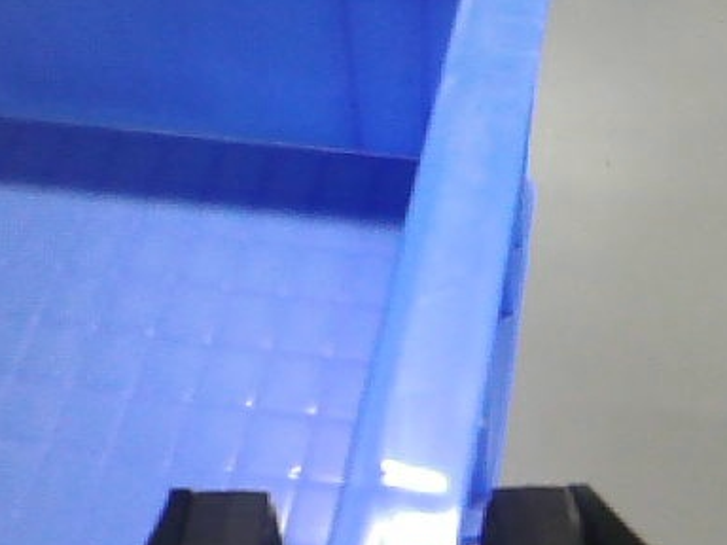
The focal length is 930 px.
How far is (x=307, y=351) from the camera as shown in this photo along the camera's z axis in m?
0.341

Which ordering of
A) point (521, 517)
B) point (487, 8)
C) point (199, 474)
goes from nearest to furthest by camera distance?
point (521, 517) → point (487, 8) → point (199, 474)

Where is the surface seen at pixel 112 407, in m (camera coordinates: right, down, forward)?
(-0.081, 0.044, 0.305)

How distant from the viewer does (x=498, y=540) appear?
10.1 cm

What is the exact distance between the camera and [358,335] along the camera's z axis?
13.40 inches

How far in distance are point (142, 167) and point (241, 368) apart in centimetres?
8.9

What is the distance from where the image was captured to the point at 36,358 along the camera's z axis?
0.996ft

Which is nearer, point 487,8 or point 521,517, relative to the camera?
point 521,517

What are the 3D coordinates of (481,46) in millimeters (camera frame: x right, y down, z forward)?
(18, -35, 146)

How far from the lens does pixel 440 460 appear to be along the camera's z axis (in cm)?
10.2

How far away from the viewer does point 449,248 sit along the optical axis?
114mm

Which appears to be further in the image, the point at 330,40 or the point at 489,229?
the point at 330,40

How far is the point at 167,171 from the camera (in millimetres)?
346

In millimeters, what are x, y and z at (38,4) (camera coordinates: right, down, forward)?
(-113, -93, 331)

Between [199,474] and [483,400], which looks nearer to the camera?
[483,400]

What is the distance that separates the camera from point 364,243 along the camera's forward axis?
1.115 ft

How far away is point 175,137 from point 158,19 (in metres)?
0.044

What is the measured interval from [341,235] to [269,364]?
5.3cm

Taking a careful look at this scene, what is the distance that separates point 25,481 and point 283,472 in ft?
0.255

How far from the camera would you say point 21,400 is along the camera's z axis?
296 millimetres

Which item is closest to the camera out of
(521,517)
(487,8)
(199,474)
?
(521,517)

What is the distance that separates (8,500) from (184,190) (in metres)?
0.121
